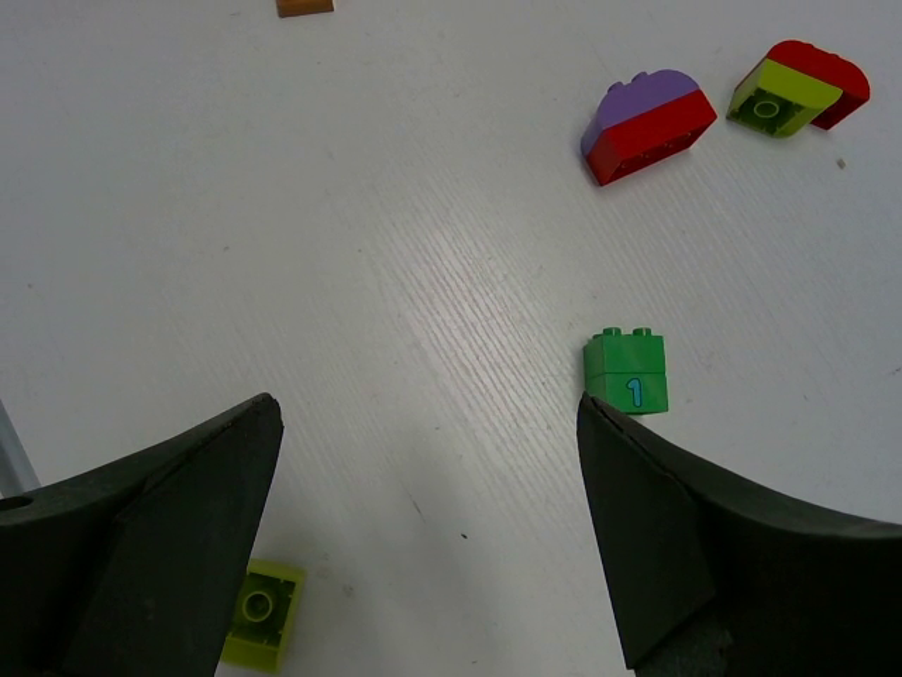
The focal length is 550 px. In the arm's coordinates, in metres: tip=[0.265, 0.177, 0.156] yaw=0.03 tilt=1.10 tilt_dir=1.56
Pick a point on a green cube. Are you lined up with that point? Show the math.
Green cube: pixel (627, 371)
Where the gripper would land, going straight down: (414, 435)
Offset right in the picture ≈ 0.103 m
Offset up in the picture ≈ 0.031 m
Picture right, in the arm's axes = (cos(yaw), sin(yaw)) = (cos(0.03), sin(0.03)) = (1.000, 0.030)
Picture up, in the arm's axes = (-sin(yaw), cos(yaw)) = (-0.030, 1.000)
Move = offset right * picture right + offset up * picture up = 0.103 * (1.000, 0.030) + 0.031 * (-0.030, 1.000) = (0.102, 0.034) m
Target = tip + move = (0.265, 0.177) + (0.102, 0.034) = (0.367, 0.211) m
Length of the move = sqrt(0.102^2 + 0.034^2) = 0.108 m
Lined up (within 0.02 m)? 0.108 >= 0.02, so no
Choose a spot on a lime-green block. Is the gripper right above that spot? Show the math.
Lime-green block: pixel (261, 615)
Where the gripper would land, going straight down: (414, 435)
Offset right in the picture ≈ -0.069 m
Offset up in the picture ≈ -0.084 m
Picture right, in the arm's axes = (cos(yaw), sin(yaw)) = (cos(0.03), sin(0.03)) = (1.000, 0.030)
Picture up, in the arm's axes = (-sin(yaw), cos(yaw)) = (-0.030, 1.000)
Move = offset right * picture right + offset up * picture up = -0.069 * (1.000, 0.030) + (-0.084) * (-0.030, 1.000) = (-0.066, -0.086) m
Target = tip + move = (0.265, 0.177) + (-0.066, -0.086) = (0.199, 0.091) m
Length of the move = sqrt((-0.066)^2 + (-0.086)^2) = 0.108 m
Lined up (within 0.02 m)? 0.108 >= 0.02, so no
